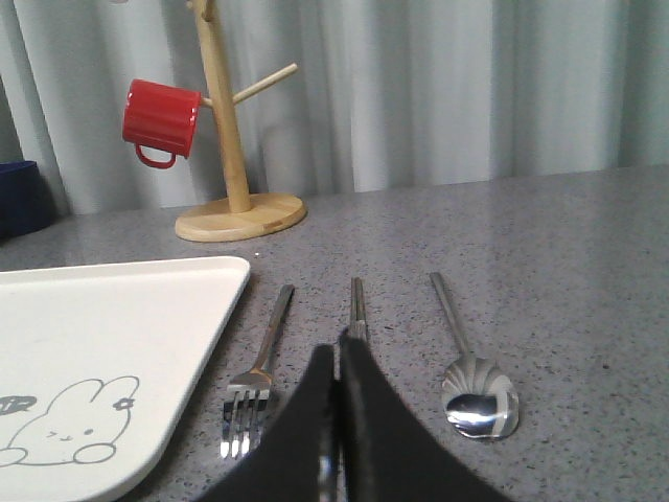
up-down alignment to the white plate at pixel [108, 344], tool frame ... 121mm down
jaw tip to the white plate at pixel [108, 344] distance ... 287mm
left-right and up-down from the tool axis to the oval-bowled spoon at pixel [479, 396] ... 69mm to the right; 92mm down
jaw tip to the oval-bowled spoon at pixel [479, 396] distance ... 163mm
